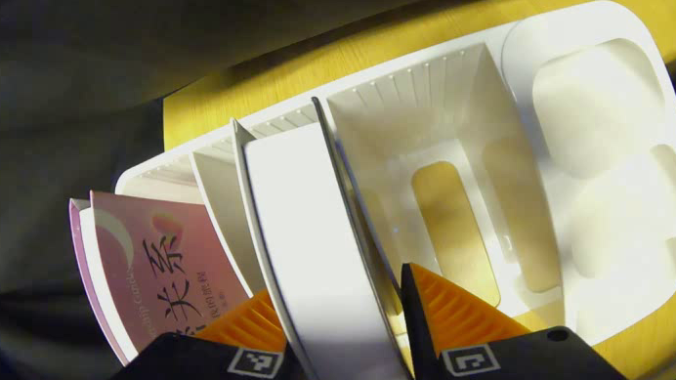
| the white book at (322, 268) distance from viewpoint | 0.098 m. |
| the white bookshelf at (477, 170) depth | 0.268 m. |
| pixel (273, 327) depth estimate | 0.098 m. |
| 3D distance between the white book at (322, 268) and the white bookshelf at (477, 170) | 0.221 m. |
